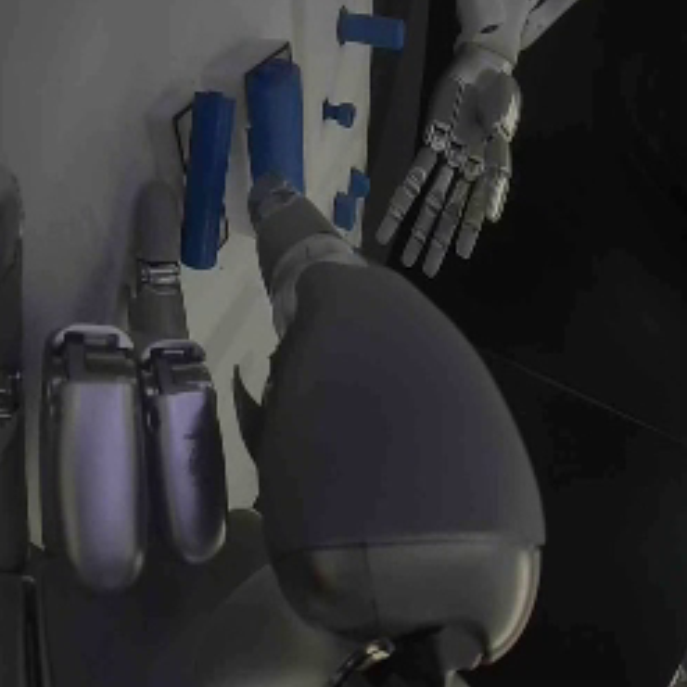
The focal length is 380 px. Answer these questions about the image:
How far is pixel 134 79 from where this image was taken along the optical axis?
9.7 centimetres

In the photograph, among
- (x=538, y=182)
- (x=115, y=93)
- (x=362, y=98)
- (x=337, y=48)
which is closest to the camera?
(x=115, y=93)

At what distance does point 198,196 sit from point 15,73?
0.07 metres

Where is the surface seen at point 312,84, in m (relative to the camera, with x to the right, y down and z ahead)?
(-0.013, -0.126, 0.208)

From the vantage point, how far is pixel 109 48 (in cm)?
8.4

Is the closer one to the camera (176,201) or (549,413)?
(176,201)

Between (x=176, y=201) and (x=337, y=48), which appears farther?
(x=337, y=48)

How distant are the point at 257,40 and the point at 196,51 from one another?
45 mm

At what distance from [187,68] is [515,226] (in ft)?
2.63

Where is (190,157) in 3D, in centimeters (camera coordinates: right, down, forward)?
(-5.1, -5.2, 11.5)

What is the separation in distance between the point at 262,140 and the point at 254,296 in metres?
0.09

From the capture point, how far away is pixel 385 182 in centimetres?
51.9

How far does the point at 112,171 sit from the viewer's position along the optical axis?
10.1cm

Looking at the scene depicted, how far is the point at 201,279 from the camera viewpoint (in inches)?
6.62

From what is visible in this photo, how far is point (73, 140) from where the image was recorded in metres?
0.08

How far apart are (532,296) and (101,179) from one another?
909mm

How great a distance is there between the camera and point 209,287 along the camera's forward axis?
0.18m

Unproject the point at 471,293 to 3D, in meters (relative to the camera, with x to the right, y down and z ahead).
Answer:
(0.309, -0.089, 0.896)

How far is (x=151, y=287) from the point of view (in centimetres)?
11.4

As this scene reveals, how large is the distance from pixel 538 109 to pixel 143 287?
0.80m

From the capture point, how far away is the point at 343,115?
22.6cm

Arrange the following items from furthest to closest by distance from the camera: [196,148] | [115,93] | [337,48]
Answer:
[337,48] → [196,148] → [115,93]

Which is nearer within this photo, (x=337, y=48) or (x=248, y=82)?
(x=248, y=82)
